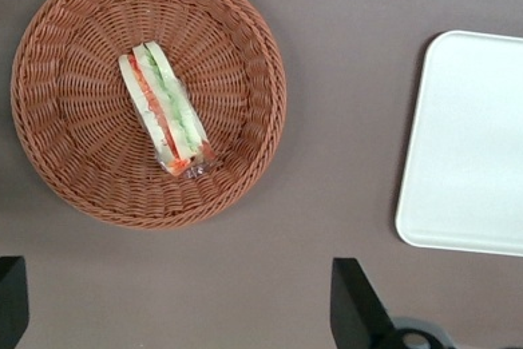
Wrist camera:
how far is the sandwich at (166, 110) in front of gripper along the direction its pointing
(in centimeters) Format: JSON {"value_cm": 35.2}
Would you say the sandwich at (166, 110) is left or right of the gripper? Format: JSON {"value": "left"}
